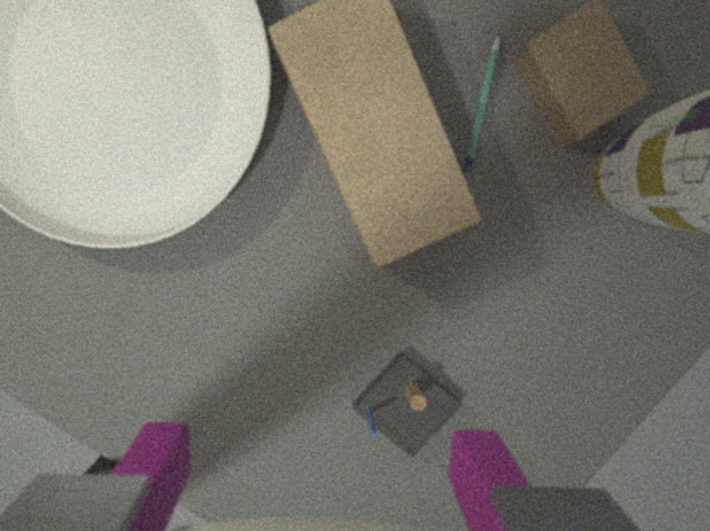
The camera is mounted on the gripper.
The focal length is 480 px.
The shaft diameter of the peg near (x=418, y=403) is 13 millimeters.
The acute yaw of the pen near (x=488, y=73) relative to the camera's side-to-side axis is 79 degrees.
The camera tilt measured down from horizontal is 83 degrees.
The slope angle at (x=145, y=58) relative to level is 0 degrees.
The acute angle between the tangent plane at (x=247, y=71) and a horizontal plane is 24 degrees.
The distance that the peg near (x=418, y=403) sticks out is 31 millimeters.
